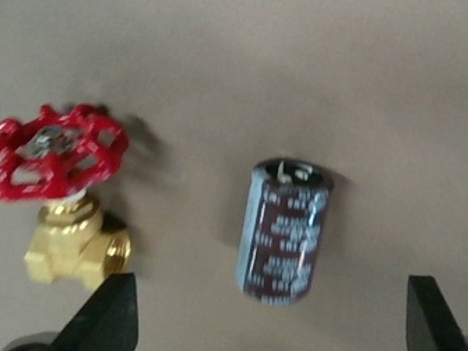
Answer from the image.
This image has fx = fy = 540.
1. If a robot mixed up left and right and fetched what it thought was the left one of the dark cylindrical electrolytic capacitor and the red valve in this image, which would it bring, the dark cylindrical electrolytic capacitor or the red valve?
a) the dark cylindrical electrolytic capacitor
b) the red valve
a) the dark cylindrical electrolytic capacitor
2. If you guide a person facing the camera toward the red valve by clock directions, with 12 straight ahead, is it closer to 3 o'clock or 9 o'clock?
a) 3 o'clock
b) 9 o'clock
a) 3 o'clock
